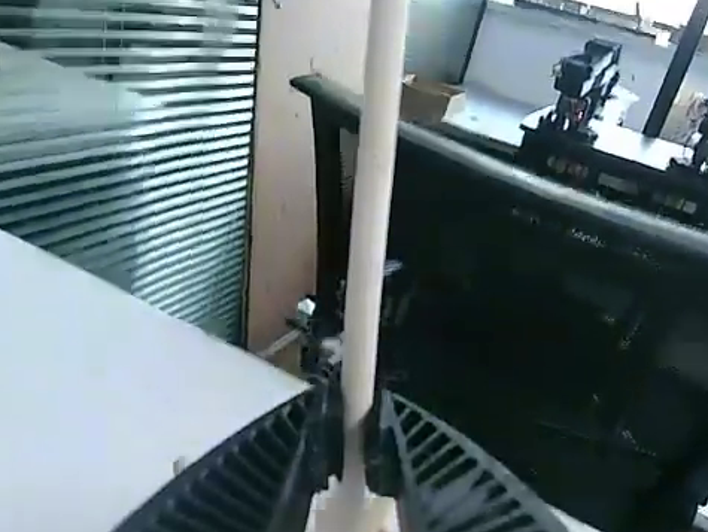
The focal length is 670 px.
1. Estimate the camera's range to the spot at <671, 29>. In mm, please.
1886
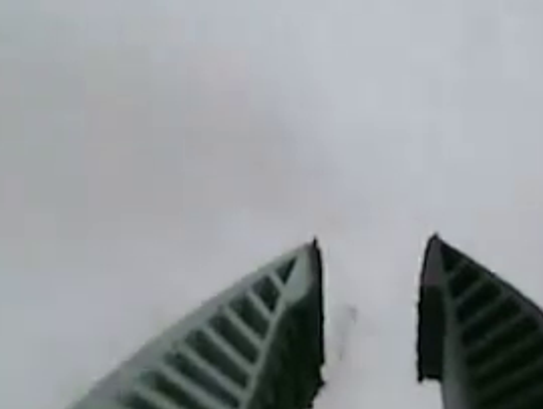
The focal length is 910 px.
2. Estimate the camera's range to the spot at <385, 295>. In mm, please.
174
